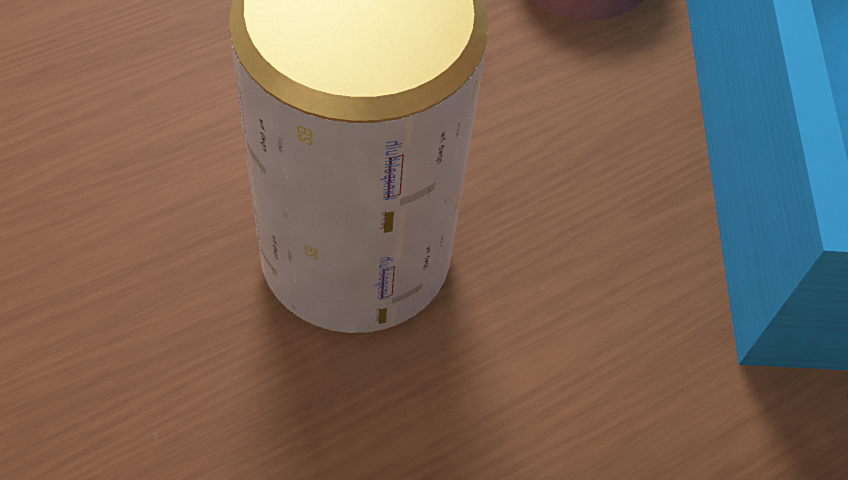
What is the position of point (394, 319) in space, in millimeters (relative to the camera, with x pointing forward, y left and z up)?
(347, 10, -26)

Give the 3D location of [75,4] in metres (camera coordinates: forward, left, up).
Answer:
(0.423, 0.140, 0.094)

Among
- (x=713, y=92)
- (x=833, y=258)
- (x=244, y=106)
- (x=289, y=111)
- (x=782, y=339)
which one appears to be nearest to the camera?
(x=289, y=111)

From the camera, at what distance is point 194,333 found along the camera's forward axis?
351 millimetres

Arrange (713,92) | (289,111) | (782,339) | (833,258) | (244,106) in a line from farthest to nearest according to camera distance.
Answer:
(713,92) → (782,339) → (833,258) → (244,106) → (289,111)

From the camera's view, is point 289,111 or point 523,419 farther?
point 523,419

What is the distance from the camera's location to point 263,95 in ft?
0.850

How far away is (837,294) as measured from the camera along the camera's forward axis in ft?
1.032

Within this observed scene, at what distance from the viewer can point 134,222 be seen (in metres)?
0.372

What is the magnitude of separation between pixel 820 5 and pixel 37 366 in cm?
34.0

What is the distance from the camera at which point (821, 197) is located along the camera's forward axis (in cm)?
30.3

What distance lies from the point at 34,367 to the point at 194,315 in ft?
0.174

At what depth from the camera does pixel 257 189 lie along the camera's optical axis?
30.6cm

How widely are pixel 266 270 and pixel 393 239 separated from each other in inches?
2.49

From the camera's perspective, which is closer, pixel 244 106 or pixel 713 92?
pixel 244 106

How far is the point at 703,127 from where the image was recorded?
410mm

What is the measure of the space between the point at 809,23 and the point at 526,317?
13.3cm

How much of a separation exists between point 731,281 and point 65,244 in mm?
232

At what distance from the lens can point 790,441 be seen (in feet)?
1.128

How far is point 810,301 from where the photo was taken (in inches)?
12.54

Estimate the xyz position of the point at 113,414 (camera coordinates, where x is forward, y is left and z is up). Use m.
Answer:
(0.334, 0.098, -0.055)

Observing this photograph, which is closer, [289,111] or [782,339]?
[289,111]

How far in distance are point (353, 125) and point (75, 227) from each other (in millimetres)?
157
